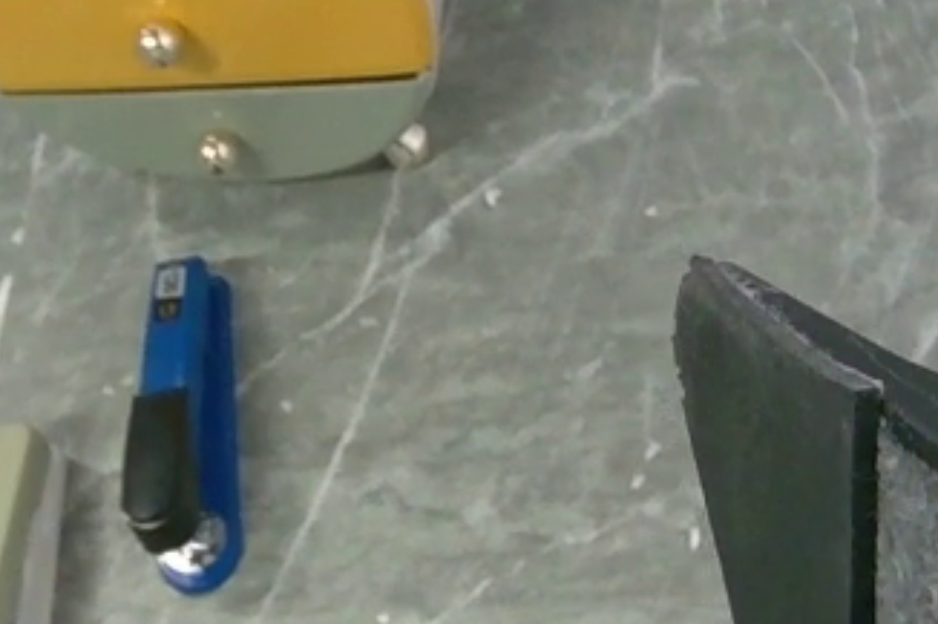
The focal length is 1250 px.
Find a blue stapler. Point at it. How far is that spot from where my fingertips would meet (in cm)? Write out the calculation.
Where the fingertips would meet: pixel (310, 295), depth ≈ 14.9 cm
Blue stapler: pixel (179, 429), depth ≈ 52.3 cm
Ahead = object depth - fingertip depth = 52.3 - 14.9 = 37.4 cm
Right of the fingertips ≈ -6.9 cm
Down from the fingertips ≈ 10.4 cm
Total distance = sqrt(ahead^2 + right^2 + down^2) = sqrt(37.4^2 + (-6.9)^2 + 10.4^2) = 39.4 cm
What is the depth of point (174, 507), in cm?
50.1
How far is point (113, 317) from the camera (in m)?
0.63
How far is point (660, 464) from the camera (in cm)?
51.6
